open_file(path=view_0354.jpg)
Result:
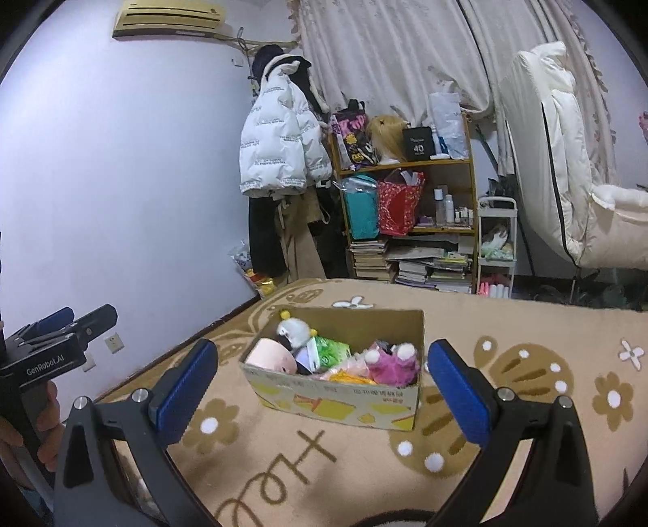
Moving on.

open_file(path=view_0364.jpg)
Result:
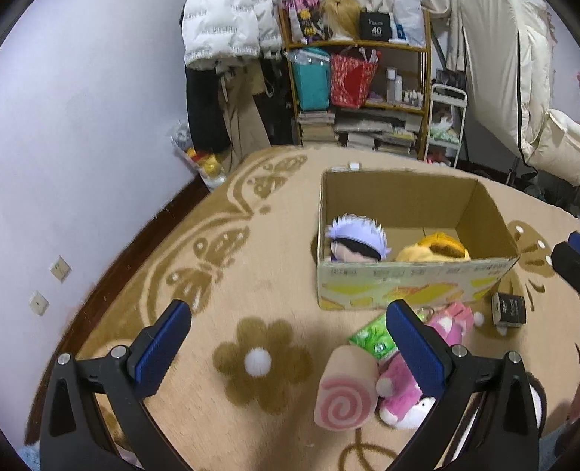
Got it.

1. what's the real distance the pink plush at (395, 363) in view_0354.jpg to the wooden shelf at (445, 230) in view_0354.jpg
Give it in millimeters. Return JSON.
{"answer_mm": 994}
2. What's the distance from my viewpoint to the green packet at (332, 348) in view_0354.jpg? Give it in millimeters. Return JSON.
{"answer_mm": 383}
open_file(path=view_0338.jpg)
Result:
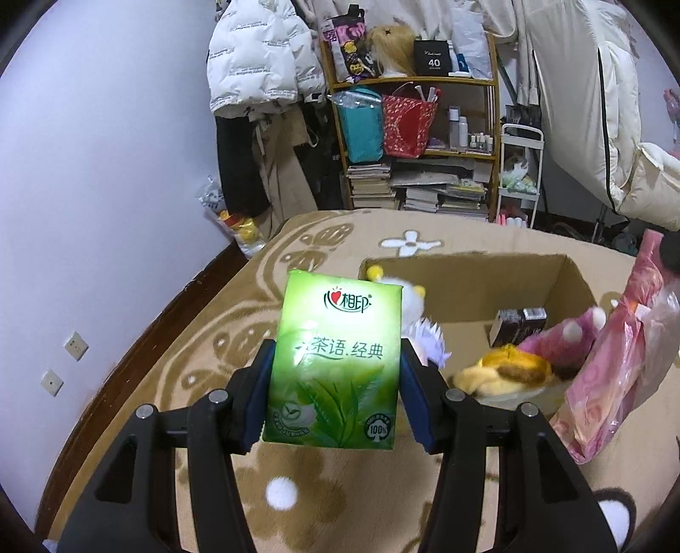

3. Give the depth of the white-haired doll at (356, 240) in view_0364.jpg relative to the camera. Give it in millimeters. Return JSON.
{"answer_mm": 280}
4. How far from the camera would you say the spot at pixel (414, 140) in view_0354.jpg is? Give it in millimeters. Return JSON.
{"answer_mm": 1008}
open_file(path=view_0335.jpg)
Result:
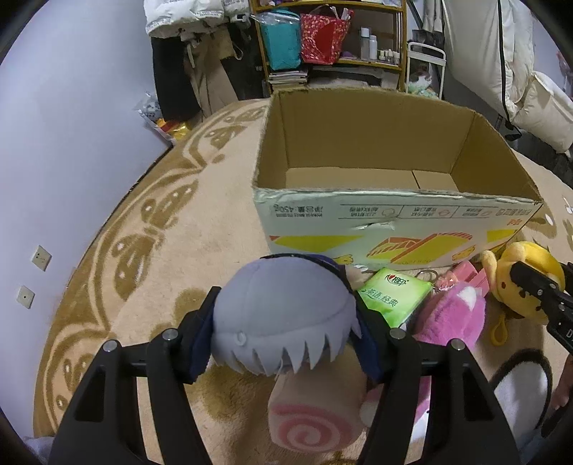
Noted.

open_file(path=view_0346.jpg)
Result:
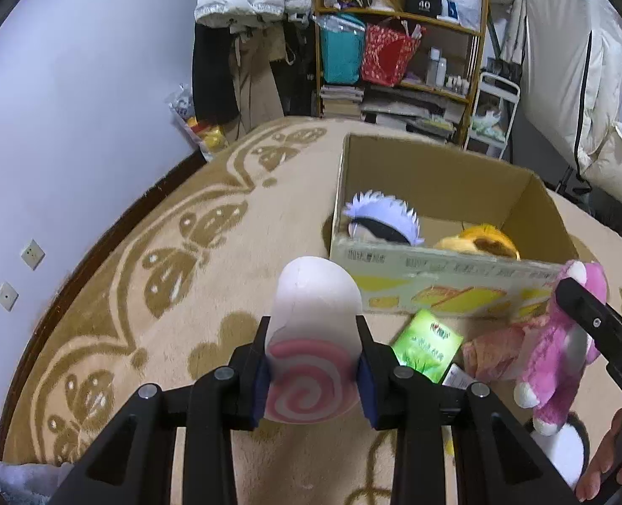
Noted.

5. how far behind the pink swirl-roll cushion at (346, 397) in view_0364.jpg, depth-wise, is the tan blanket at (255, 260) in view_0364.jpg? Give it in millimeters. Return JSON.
{"answer_mm": 202}
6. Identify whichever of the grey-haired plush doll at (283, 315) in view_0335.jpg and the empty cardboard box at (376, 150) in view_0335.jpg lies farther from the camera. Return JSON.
{"answer": "empty cardboard box"}
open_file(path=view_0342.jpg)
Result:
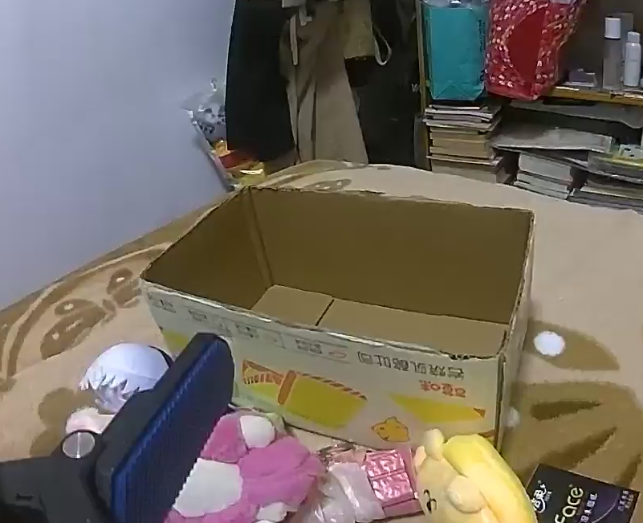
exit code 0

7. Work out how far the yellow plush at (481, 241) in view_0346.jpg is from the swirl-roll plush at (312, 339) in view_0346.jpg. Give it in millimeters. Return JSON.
{"answer_mm": 207}
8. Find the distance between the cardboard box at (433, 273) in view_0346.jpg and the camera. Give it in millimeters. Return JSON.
{"answer_mm": 177}
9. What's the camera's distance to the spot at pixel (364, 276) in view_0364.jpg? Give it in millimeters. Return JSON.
{"answer_mm": 207}
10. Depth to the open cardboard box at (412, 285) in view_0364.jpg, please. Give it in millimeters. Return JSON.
{"answer_mm": 213}
